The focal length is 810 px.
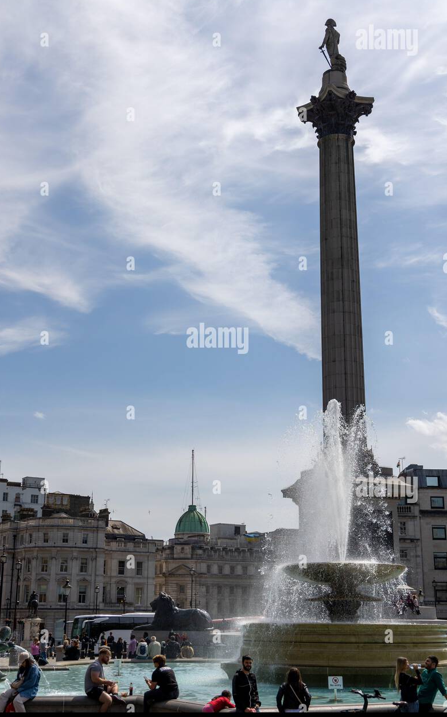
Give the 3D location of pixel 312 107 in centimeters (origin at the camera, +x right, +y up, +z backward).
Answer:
(534, 1508, -4883)

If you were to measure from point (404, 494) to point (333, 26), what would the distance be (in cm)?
4197

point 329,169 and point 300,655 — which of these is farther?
point 329,169

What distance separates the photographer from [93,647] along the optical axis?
43661 millimetres

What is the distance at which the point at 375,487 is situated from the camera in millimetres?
44817

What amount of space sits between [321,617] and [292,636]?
10384mm

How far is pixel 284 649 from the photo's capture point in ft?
70.1

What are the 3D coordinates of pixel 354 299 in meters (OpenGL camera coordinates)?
(7.49, 3.38, -46.28)

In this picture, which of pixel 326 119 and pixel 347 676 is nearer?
pixel 347 676

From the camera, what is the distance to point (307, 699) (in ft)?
38.5

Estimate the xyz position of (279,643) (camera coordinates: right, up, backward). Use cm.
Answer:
(148, -760, -2153)

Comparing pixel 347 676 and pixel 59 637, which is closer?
pixel 347 676

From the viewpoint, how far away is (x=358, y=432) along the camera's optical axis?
44.2m

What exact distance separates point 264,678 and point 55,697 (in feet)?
34.0

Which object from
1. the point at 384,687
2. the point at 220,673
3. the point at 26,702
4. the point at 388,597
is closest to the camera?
the point at 26,702

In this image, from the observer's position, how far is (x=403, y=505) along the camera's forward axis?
78.6 meters

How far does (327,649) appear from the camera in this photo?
20942 millimetres

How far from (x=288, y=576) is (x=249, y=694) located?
14856mm

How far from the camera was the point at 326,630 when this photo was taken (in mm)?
21227

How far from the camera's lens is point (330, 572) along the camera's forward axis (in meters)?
25.2

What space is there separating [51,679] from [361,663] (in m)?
11.0

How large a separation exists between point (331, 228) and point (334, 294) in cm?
402

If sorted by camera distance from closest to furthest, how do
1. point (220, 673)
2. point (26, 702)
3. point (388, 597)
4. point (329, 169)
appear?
point (26, 702), point (220, 673), point (388, 597), point (329, 169)
